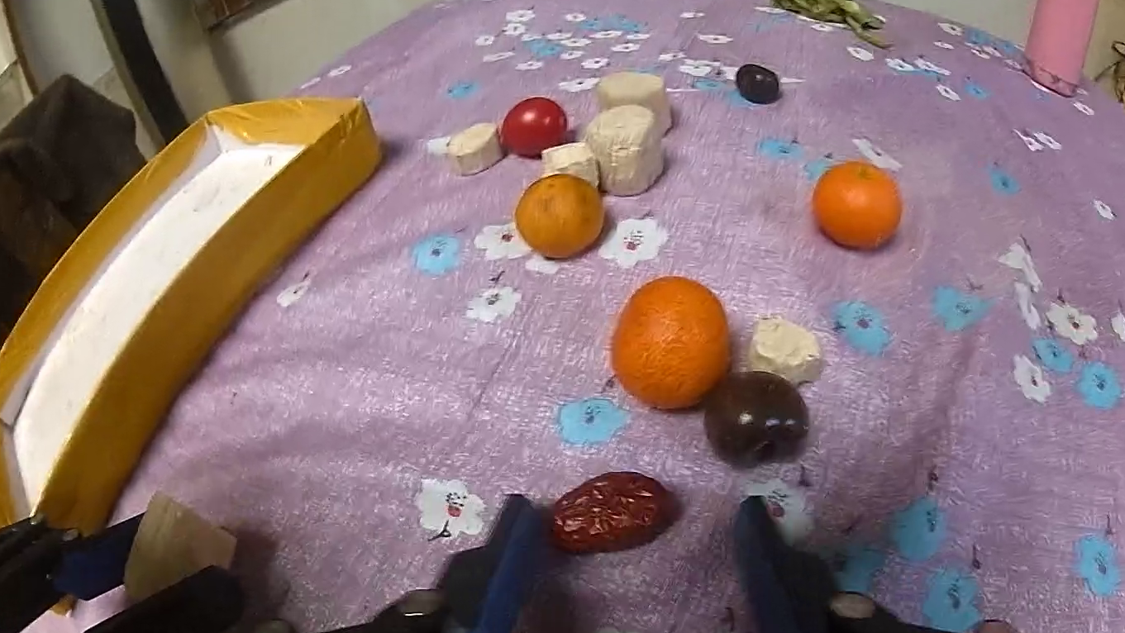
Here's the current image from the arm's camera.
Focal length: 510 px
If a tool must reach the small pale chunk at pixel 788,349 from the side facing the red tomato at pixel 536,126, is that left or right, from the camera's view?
Left

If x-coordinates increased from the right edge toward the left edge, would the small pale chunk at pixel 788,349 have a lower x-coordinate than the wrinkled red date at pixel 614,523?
Yes

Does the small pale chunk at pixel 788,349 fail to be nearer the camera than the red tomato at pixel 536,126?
No

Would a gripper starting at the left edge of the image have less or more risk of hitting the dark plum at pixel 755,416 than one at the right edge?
Less

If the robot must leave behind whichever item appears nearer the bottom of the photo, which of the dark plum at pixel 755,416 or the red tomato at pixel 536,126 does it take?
The red tomato

